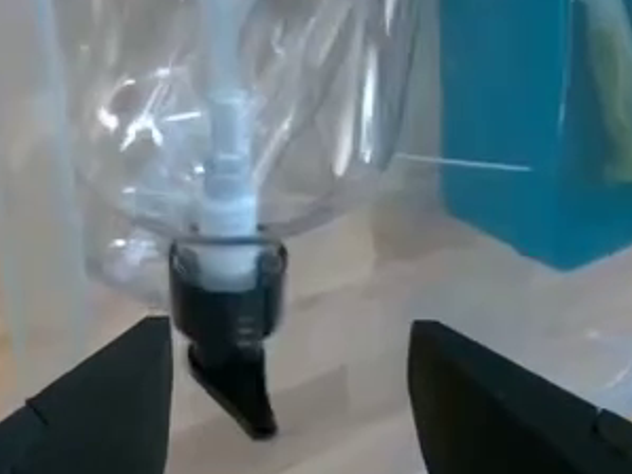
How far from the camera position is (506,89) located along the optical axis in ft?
1.002

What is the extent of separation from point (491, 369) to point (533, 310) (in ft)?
1.176

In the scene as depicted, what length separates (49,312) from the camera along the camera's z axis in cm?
24.9

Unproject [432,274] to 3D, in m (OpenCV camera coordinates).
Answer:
(0.060, 0.019, 0.369)

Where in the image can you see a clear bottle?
[248,102]

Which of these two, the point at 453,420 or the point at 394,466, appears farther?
the point at 394,466

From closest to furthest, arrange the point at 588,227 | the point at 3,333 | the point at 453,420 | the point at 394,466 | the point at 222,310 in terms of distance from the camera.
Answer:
the point at 453,420 → the point at 222,310 → the point at 3,333 → the point at 588,227 → the point at 394,466

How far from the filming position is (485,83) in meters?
0.313

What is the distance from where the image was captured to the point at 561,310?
1.465 feet

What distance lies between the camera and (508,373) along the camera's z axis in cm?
8.8

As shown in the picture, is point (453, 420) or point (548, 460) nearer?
point (548, 460)

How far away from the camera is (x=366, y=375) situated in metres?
0.359

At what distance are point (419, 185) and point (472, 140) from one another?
0.033 meters

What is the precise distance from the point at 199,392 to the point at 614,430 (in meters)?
0.245

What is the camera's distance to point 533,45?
287 millimetres

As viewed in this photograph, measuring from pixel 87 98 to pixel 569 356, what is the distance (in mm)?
360

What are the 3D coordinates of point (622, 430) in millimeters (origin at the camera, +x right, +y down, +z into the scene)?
(32, 20, 75)

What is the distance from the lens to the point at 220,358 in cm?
16.7
